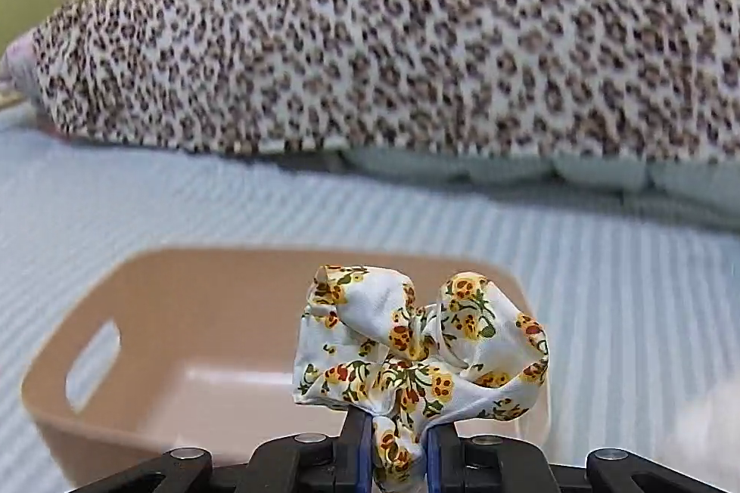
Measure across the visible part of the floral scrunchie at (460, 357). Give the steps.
Actual size ~ 4.1 cm
Edge pixels: (354, 407), (486, 279)
Apparent size = sqrt((486 - 354)**2 + (407 - 279)**2) = 184 px
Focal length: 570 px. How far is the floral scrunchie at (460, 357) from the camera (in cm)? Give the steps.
Distance from the camera = focal length * actual size / apparent size = 570 * 4.1 / 184 = 12.7 cm
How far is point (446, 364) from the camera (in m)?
0.12
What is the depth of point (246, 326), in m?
0.44
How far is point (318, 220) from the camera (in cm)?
68.9
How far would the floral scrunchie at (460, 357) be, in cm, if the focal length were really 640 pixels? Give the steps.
Distance from the camera = focal length * actual size / apparent size = 640 * 4.1 / 184 = 14.3 cm
